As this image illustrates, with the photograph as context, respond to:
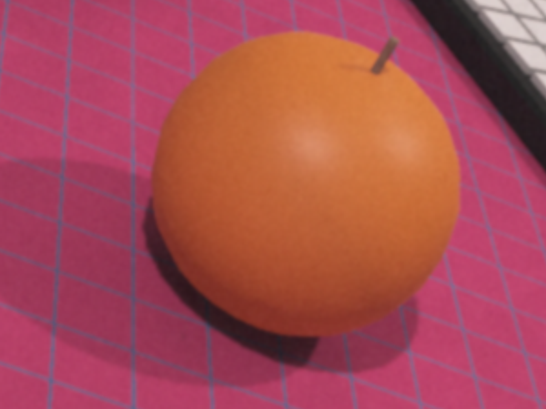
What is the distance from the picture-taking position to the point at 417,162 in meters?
0.429

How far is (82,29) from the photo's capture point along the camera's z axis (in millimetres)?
542

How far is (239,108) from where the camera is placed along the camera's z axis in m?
0.427

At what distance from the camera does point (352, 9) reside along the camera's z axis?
65.1cm

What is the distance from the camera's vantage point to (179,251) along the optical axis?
0.442 m

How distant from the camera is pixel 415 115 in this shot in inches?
17.18

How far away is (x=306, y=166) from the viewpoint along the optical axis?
1.373 ft

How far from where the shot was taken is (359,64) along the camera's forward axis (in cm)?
43.9

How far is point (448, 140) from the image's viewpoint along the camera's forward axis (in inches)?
17.54
